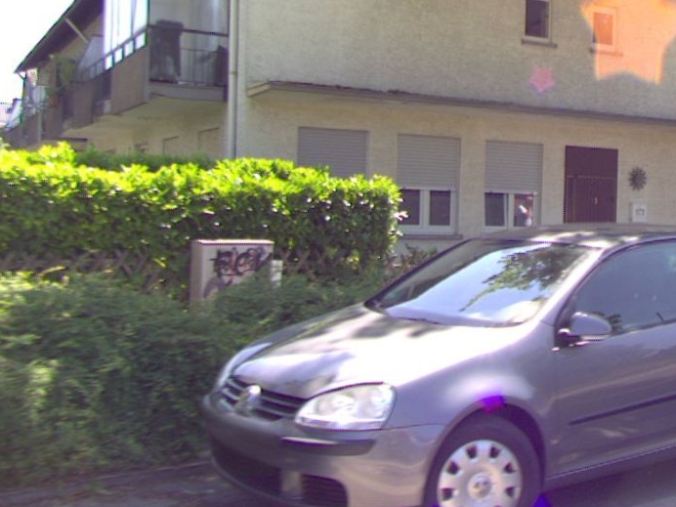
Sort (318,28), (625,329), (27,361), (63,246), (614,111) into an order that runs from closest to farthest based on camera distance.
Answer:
1. (625,329)
2. (27,361)
3. (63,246)
4. (318,28)
5. (614,111)

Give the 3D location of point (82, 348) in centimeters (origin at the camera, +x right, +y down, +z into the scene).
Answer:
(-152, 55, 631)

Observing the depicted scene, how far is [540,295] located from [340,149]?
38.6 ft

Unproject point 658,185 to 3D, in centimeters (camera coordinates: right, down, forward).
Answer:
(657, -135, 1911)

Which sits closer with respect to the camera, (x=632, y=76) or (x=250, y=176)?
(x=250, y=176)

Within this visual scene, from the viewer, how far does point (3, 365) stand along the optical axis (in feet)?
19.7

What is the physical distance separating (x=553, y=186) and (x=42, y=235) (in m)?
10.7

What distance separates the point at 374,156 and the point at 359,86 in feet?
3.86

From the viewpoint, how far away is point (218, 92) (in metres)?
16.6

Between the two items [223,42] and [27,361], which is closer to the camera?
[27,361]

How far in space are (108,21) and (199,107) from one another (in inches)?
110

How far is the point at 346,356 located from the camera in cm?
475

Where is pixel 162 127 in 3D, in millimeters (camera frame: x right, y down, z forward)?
(-3553, -2545, 21147)

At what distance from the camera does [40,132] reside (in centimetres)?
3017

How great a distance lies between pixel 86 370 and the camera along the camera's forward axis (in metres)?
6.20

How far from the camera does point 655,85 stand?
1892 cm

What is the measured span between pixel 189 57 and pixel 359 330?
15199 millimetres

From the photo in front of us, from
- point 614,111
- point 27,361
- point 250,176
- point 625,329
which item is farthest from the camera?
point 614,111

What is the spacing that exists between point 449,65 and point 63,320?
11.9 m

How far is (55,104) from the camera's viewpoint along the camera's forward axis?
25.9m

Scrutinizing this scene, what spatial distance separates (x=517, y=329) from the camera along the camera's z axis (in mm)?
4677

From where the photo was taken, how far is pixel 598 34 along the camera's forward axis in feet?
62.8

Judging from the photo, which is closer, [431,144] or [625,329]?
[625,329]
